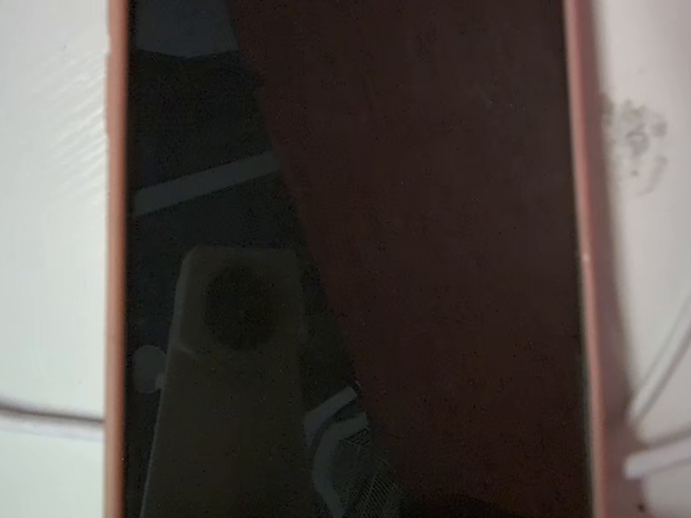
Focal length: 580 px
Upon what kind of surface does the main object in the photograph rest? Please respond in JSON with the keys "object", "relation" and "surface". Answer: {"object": "phone", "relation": "on", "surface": "white surface"}
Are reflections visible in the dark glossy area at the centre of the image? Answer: Yes, reflections are visible.
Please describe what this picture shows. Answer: The picture shows a close-up of a phone-like device with a dark, reflective screen and a pinkish edge, lying on a white surface.
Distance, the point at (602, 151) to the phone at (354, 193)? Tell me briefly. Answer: About 4.6 cm apart.
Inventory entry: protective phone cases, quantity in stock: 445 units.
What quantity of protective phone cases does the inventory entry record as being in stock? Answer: The inventory entry records 445 units in stock.
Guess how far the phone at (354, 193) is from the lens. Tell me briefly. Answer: 9.4 cm, roughly.
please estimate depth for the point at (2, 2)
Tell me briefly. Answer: Roughly 13.7 cm.
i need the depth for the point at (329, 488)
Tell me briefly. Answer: Looks like 8.8 cm.
